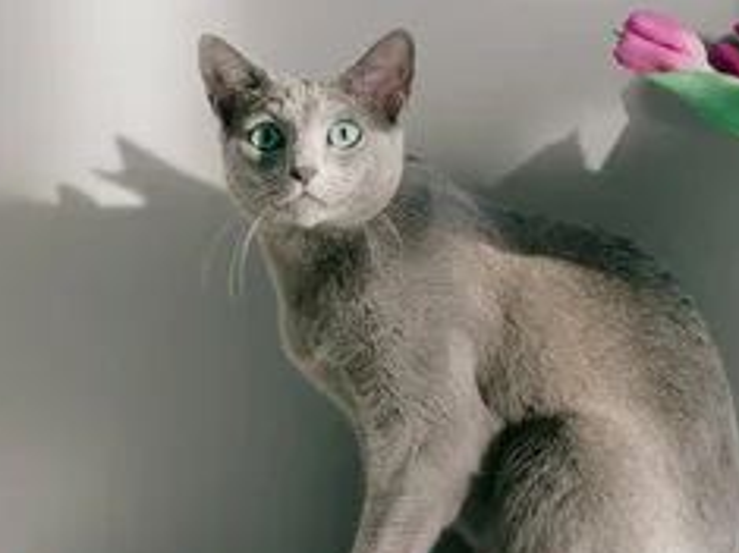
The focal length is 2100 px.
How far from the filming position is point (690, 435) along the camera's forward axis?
155 cm

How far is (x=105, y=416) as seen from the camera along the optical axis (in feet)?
5.64

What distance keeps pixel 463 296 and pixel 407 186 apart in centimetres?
10

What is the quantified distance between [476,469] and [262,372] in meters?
0.25

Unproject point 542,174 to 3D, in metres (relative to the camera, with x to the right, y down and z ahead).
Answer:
(0.14, -0.08, 1.69)

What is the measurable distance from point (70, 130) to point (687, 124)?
501 mm

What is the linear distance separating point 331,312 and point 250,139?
0.14 meters

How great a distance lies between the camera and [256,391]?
171cm

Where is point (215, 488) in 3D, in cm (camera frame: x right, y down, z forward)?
(-12, 17, 171)

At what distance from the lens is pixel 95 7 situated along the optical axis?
5.68 ft

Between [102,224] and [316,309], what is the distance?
0.86 ft

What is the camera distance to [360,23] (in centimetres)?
171

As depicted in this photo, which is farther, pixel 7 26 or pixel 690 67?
pixel 7 26

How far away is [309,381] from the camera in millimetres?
1666

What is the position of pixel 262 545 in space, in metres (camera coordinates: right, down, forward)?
(-0.08, 0.21, 1.71)

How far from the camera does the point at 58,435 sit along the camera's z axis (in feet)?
5.66

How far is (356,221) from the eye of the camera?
1.52m

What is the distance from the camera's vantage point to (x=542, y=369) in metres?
1.55

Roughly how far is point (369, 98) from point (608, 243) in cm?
23
